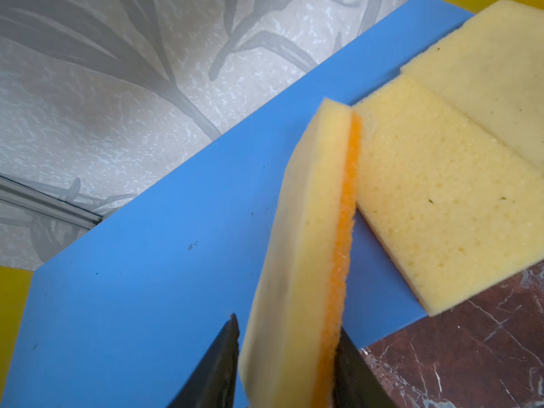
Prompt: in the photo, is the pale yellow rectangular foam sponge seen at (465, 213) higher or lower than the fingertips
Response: Higher.

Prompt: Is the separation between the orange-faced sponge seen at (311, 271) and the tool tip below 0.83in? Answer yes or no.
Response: No.

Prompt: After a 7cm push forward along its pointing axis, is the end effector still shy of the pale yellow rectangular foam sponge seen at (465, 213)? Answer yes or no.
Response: No.

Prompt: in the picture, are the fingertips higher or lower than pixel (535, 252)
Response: Lower.

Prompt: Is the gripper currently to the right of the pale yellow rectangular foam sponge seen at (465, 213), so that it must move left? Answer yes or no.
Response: No.

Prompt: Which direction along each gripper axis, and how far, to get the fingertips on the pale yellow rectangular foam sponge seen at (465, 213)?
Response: Right by 3.3in, up by 1.5in, forward by 1.1in.

